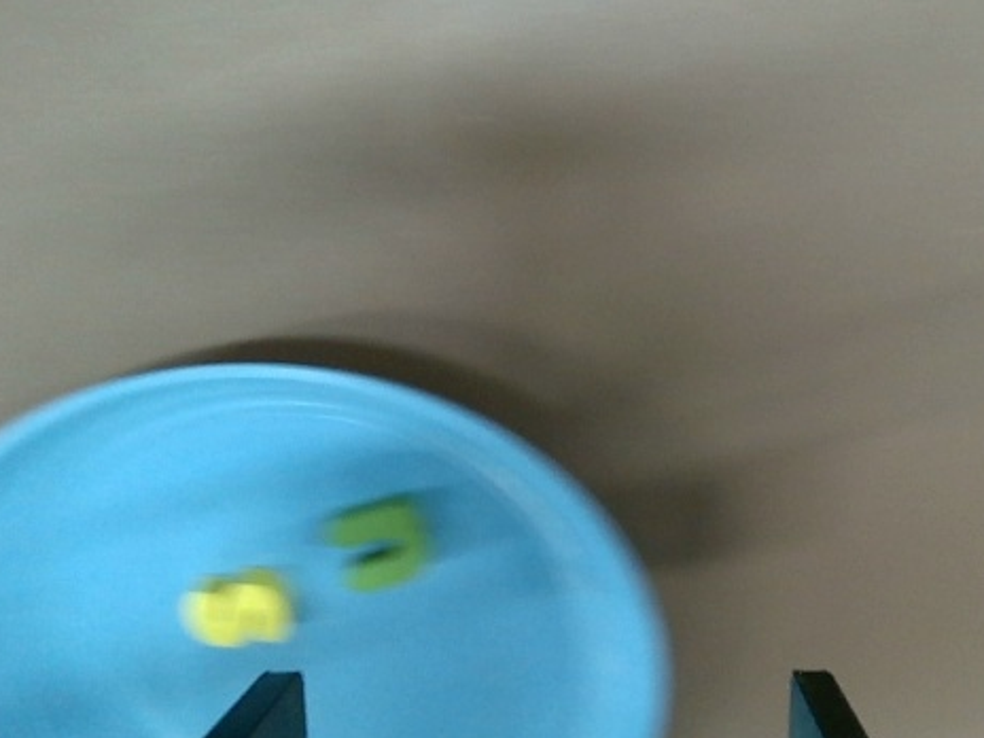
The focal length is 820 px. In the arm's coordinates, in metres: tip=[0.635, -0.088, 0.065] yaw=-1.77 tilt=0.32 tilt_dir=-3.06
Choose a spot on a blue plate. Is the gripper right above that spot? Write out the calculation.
Blue plate: pixel (384, 688)
Going straight down, the gripper lands at: (542, 527)
Offset right in the picture ≈ -0.048 m
Offset up in the picture ≈ -0.056 m
Picture right, in the arm's axes = (cos(yaw), sin(yaw)) = (cos(-1.77), sin(-1.77)) = (-0.198, -0.980)
Picture up, in the arm's axes = (-sin(yaw), cos(yaw)) = (0.980, -0.198)
Move = offset right × picture right + offset up × picture up = -0.048 × (-0.198, -0.980) + (-0.056) × (0.980, -0.198) = (-0.045, 0.058) m
Target = tip + move = (0.635, -0.088) + (-0.045, 0.058) = (0.590, -0.030) m
Length of the move = √((-0.045)² + 0.058²) = 0.073 m
Lined up (within 0.02 m)? 0.073 ≥ 0.02, so no
